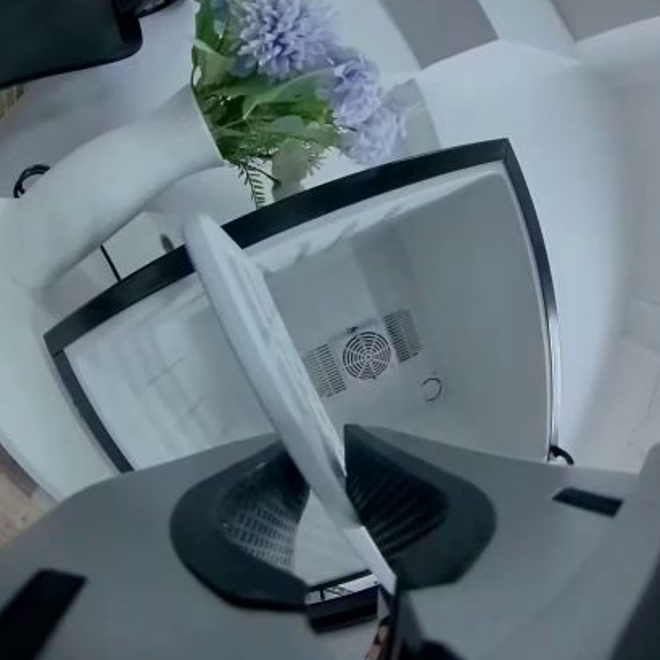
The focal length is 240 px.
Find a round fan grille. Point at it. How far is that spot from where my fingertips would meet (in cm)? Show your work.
Where the fingertips would meet: pixel (338, 421), depth ~ 11.0 cm
Round fan grille: pixel (369, 353), depth ~ 37.8 cm
Forward = object depth - fingertip depth = 37.8 - 11.0 = 26.8 cm
Right of the fingertips ~ 6.8 cm
Down from the fingertips ~ 1.6 cm
Straight-line distance = sqrt(forward**2 + right**2 + down**2) = sqrt(26.8**2 + 6.8**2 + 1.6**2) = 27.7 cm
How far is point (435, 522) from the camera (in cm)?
5.5
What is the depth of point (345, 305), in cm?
36.5
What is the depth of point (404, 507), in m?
0.067
